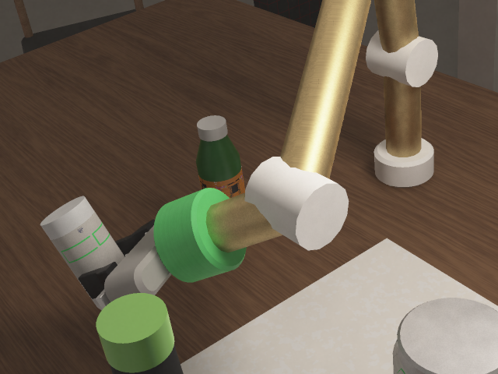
Estimate the distance between the camera and the surface at (202, 257). (in inches) Answer in JSON.

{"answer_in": 23.1}

What's the camera depth reading for the surface at (67, 245), in inches? Answer in JSON.

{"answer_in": 25.7}

Guess how far the surface at (418, 358) is from the lens. (in inches) Answer in JSON.

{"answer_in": 19.6}

Estimate how far from the lens the surface at (361, 65) is. (in inches) Answer in JSON.

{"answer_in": 46.3}

Compute the depth of the surface at (314, 99) in camera coordinates. (in inches) Answer in JSON.

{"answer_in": 23.2}

The surface at (415, 160) is how far from the camera, in inches? Answer in JSON.

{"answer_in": 34.6}

